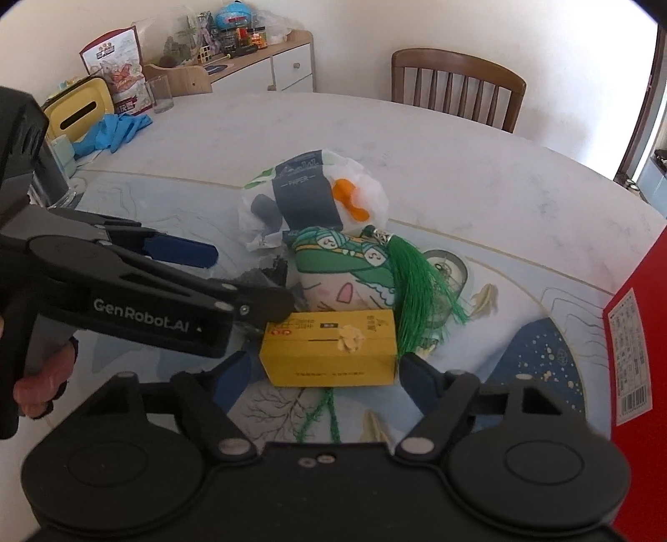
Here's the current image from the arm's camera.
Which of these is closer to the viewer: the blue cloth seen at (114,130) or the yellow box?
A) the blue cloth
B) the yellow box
B) the yellow box
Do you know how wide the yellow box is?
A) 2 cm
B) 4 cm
B) 4 cm
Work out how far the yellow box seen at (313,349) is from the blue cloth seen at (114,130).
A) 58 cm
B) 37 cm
A) 58 cm
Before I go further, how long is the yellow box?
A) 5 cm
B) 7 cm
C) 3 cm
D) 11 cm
B) 7 cm
